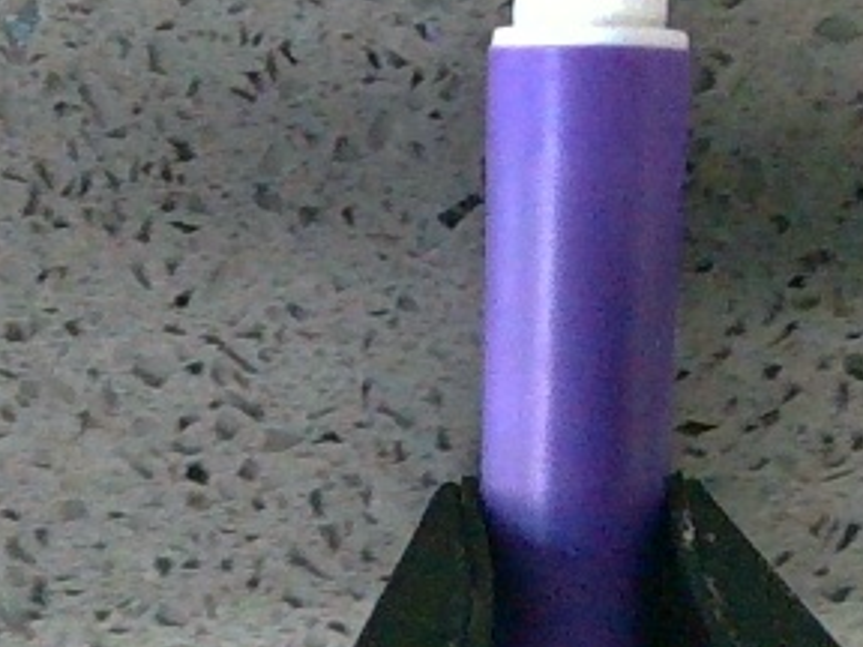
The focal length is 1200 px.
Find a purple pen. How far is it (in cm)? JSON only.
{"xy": [591, 64], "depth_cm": 8.8}
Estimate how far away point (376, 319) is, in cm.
10.5
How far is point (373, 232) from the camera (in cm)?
10.4
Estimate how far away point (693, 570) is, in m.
0.086
